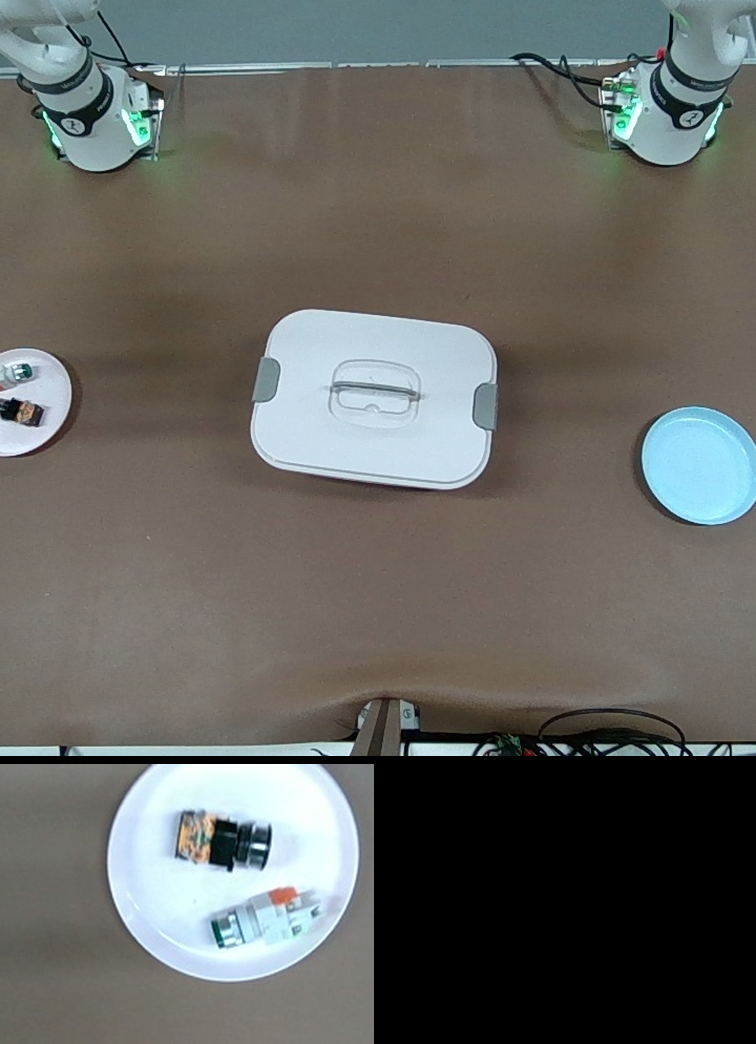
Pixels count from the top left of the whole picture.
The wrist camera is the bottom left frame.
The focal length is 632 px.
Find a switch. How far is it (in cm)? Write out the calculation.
Position in the image: (269, 919)
Edge pixels: (214, 935), (324, 902)
Apparent size = √((324 - 214)² + (935 - 902)²) = 115 px
True size ≈ 8.7 cm
Distance from the camera = focal length · true size / apparent size = 632 · 8.7 / 115 = 47.8 cm
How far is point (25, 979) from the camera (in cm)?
52.0
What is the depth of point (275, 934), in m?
0.468
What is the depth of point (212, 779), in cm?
45.8
